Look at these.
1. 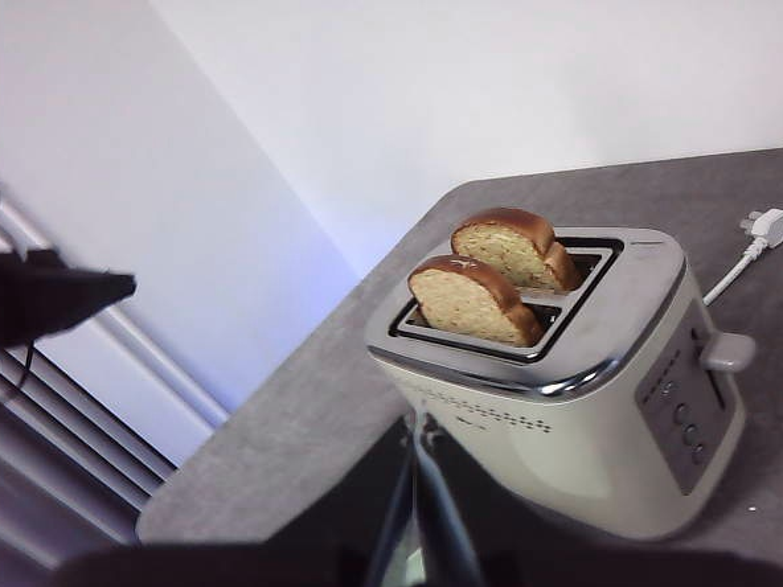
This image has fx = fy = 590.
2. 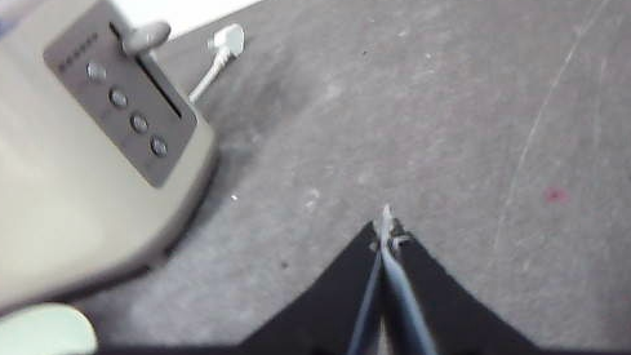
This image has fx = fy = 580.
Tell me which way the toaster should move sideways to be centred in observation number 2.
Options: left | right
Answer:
right
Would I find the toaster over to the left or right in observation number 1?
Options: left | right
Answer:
right
